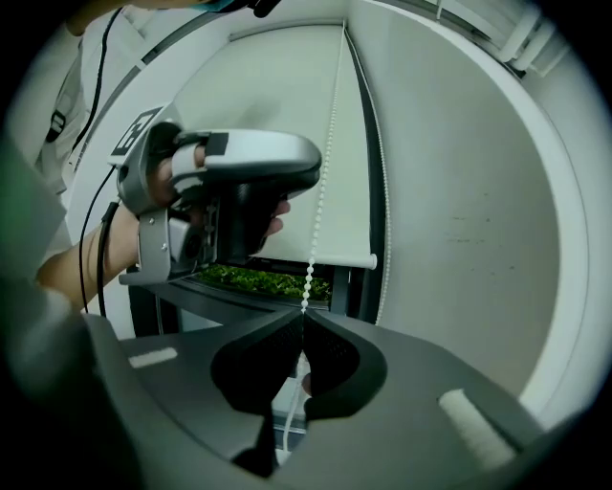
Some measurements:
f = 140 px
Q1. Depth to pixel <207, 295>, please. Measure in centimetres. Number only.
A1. 31.4

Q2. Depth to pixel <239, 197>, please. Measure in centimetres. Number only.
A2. 11.1

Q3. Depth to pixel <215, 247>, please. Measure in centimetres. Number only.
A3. 11.5

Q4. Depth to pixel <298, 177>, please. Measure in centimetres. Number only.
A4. 10.4

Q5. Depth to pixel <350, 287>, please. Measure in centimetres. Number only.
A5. 27.2

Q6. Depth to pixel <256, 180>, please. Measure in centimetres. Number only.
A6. 9.5

